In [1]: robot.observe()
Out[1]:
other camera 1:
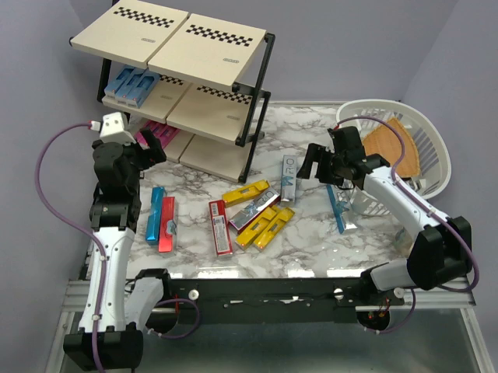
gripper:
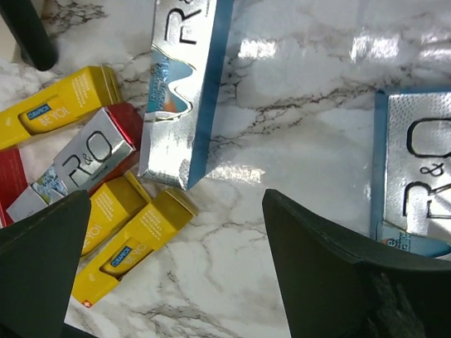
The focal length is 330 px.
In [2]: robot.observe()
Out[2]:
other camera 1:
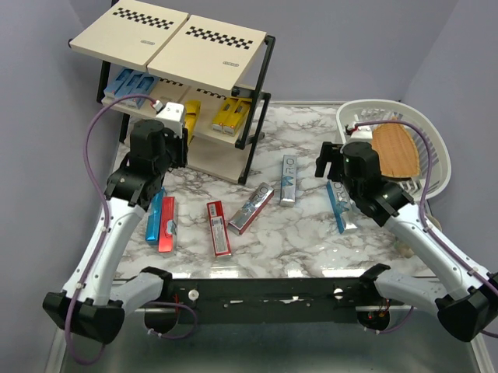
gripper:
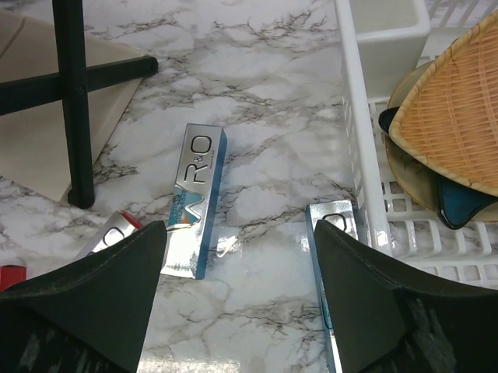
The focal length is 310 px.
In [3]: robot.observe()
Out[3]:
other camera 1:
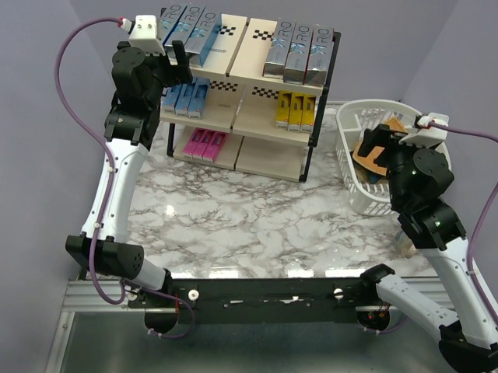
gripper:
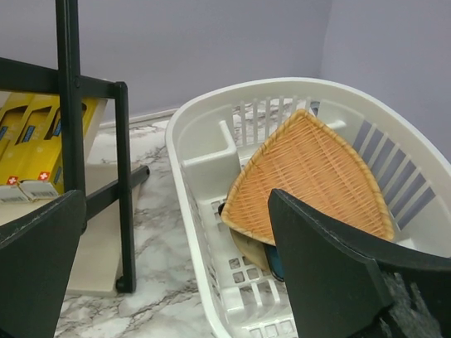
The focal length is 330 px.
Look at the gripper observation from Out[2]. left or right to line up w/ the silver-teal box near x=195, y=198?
left
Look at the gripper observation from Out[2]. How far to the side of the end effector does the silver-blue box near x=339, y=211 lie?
right: 104 mm
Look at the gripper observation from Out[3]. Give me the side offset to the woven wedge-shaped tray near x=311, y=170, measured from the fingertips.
right: 203 mm
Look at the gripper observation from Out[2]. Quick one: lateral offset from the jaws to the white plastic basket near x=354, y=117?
right: 85 mm
